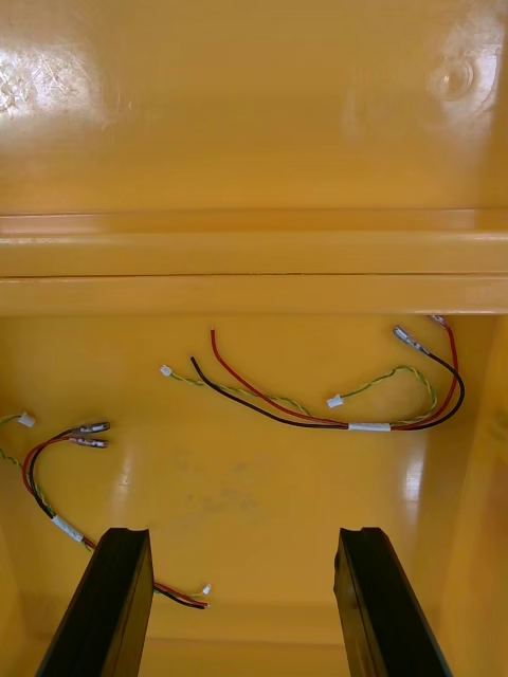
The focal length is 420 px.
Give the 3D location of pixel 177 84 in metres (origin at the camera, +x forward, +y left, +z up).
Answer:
(0.185, 0.030, 0.114)

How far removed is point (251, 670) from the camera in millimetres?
298

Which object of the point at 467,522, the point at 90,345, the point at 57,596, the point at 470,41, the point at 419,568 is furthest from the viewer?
the point at 57,596

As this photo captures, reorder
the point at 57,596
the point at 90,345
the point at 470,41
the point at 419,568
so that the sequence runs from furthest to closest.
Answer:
the point at 57,596 > the point at 419,568 > the point at 90,345 > the point at 470,41

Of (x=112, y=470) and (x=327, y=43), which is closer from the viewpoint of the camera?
(x=327, y=43)

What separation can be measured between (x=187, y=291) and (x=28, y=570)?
263 mm

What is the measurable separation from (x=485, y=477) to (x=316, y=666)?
0.633 ft

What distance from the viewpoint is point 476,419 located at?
236mm

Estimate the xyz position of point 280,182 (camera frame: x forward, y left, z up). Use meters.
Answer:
(0.198, -0.017, 0.074)

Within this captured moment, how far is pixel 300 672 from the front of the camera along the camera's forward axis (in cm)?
29.8

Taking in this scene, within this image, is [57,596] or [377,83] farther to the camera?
[57,596]

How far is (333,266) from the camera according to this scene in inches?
5.80

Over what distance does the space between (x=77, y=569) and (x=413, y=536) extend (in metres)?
0.228

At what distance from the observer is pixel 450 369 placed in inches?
8.85

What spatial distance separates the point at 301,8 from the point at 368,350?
0.160m

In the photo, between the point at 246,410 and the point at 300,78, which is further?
the point at 246,410

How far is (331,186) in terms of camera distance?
0.649 feet

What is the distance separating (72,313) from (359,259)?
0.107m

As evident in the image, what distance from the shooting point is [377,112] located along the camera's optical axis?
186 mm

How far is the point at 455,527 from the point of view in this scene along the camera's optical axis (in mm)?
262

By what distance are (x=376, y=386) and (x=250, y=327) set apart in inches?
3.05

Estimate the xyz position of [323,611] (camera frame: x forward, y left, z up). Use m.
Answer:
(0.291, -0.055, -0.193)

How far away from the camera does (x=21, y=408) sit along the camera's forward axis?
9.64 inches
